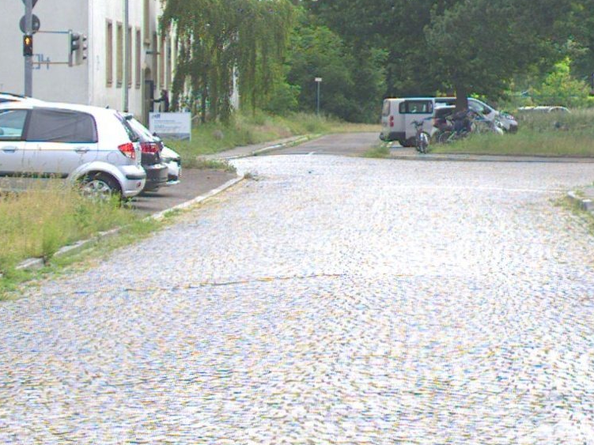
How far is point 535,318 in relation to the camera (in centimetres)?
1947

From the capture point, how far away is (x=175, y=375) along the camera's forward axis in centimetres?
1529

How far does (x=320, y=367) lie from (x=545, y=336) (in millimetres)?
2673

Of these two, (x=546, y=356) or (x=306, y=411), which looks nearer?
(x=306, y=411)

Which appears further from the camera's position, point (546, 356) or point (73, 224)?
point (73, 224)

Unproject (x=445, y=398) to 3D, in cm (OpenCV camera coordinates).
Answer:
(78, 92, 1427)

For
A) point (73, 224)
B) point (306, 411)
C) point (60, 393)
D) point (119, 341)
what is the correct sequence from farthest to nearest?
point (73, 224), point (119, 341), point (60, 393), point (306, 411)

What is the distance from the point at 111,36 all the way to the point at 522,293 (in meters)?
55.8

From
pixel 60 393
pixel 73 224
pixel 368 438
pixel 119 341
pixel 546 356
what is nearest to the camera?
pixel 368 438

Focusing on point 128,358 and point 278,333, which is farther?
point 278,333

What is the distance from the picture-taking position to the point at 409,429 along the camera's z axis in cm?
1314

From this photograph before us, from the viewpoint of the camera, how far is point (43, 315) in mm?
19986

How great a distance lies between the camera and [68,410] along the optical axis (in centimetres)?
1379

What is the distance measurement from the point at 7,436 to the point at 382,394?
2.44 metres

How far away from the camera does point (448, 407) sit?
13.9 m

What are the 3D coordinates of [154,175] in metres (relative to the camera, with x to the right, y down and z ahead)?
(-1.93, -0.63, 36.78)

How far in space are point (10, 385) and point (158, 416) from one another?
6.47 feet

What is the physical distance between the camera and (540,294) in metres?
21.9

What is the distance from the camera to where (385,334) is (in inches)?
705

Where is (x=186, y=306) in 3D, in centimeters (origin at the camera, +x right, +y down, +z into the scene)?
(-83, 63, 2055)

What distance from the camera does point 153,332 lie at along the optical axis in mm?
18307

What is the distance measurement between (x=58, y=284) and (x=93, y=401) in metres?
9.80

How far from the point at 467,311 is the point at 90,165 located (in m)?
17.5
